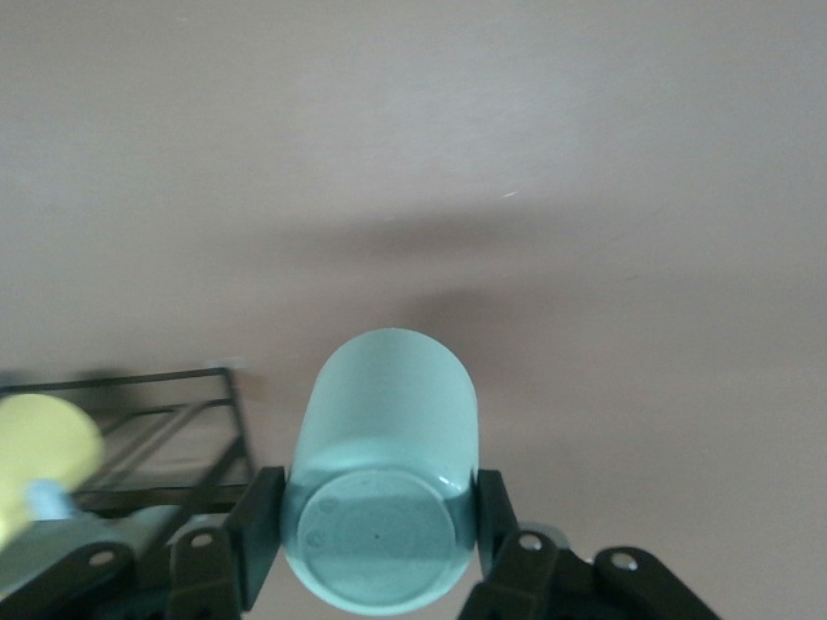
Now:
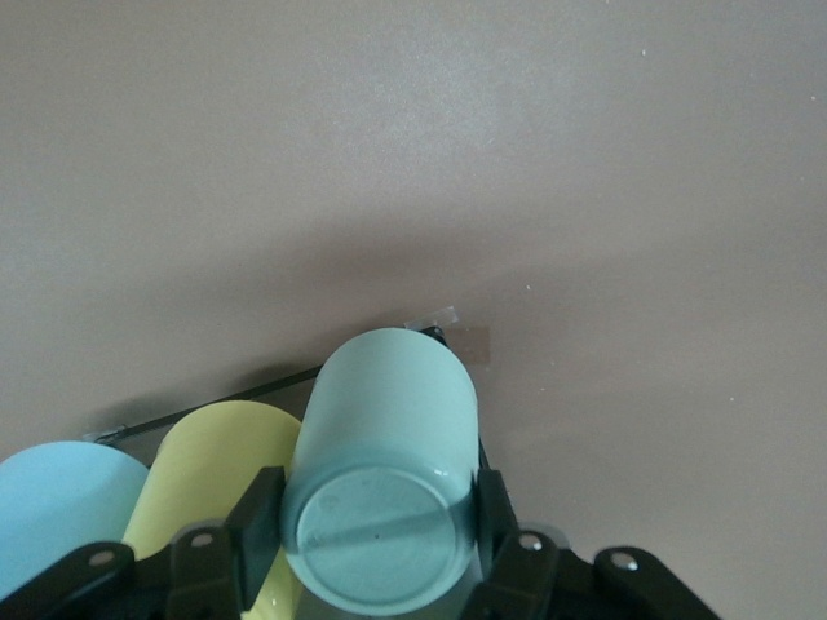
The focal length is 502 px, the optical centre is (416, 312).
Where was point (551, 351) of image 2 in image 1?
[303, 407]
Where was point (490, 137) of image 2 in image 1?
[274, 255]
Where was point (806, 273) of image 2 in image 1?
[494, 397]
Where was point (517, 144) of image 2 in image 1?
[292, 263]
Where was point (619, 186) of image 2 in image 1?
[362, 307]
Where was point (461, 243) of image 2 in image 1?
[247, 320]
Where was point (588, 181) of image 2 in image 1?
[340, 299]
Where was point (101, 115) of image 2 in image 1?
[16, 183]
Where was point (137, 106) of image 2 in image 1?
[40, 182]
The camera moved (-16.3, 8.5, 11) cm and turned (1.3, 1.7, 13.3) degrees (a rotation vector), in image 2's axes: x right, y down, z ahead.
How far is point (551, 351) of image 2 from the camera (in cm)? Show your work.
In image 1: (303, 407)
Lens distortion: small
Corrected for the turn = (303, 407) rotated by (-1.3, -1.7, -13.3) degrees = (313, 445)
Disparity in x = 313 - 551 = -238 px
Pixels from centre = 313 - 416 = -103 px
Depth = (focal length × move right - pixels from centre × move ahead) / disparity = (502 × (-16.3) - (-103) × 11) / (-238) = (-8182.6 - (-1133)) / (-238) = -7049.6 / (-238) = 29.6 cm
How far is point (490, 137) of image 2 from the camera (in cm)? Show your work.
In image 1: (274, 255)
Lens distortion: small
Corrected for the turn = (274, 255) rotated by (-1.3, -1.7, -13.3) degrees = (250, 302)
Disparity in x = 250 - 490 = -240 px
Pixels from centre = 250 - 416 = -166 px
Depth = (focal length × move right - pixels from centre × move ahead) / disparity = (502 × (-16.3) - (-166) × 11) / (-240) = (-8182.6 - (-1826)) / (-240) = -6356.6 / (-240) = 26.5 cm
